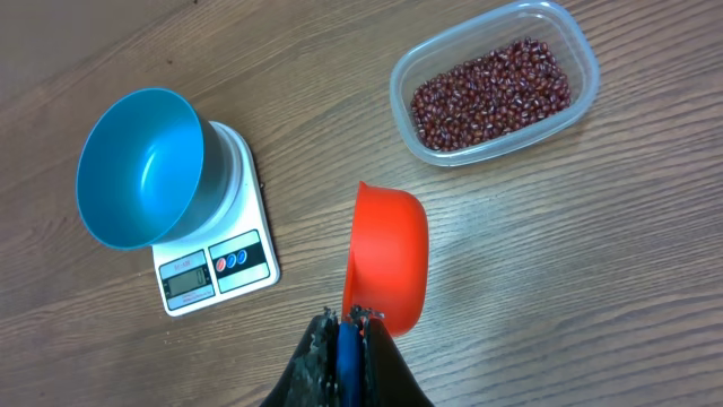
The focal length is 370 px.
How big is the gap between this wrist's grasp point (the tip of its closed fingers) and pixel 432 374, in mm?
285

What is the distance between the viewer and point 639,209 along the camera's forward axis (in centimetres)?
31.4

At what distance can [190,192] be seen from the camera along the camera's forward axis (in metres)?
0.42

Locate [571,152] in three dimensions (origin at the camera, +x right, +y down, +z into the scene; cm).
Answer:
(19.8, -4.6, 34.0)

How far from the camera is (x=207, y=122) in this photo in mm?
373

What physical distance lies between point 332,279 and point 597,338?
245mm

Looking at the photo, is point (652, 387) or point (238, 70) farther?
point (238, 70)

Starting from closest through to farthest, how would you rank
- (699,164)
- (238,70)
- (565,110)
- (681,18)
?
(565,110), (699,164), (681,18), (238,70)

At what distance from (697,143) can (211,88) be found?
20.83 inches

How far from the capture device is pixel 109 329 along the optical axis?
1.535 feet

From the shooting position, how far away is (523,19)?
31.5 cm

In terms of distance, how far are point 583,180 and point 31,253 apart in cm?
72.8

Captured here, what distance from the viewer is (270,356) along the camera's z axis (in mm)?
394

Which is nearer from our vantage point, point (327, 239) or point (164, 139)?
point (327, 239)

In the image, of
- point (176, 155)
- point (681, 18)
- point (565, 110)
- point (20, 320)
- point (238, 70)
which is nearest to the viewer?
point (565, 110)

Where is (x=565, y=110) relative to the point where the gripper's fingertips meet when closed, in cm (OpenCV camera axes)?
(16.2, -10.6, 19.0)

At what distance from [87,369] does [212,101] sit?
382mm

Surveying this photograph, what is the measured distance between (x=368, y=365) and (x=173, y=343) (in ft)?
1.48

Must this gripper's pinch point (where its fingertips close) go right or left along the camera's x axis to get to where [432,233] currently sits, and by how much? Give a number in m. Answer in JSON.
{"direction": "right", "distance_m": 0.073}

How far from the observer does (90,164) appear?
398 millimetres

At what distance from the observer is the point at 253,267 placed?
0.40m

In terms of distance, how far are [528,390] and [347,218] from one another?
0.753 ft

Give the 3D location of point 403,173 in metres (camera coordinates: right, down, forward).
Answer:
(0.048, -0.030, 0.386)

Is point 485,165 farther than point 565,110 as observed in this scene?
Yes

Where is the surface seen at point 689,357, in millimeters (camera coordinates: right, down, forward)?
(259, 122, 285)

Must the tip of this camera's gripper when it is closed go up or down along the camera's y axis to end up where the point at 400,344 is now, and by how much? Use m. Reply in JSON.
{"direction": "down", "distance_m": 0.103}

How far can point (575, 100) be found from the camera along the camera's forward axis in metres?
0.30
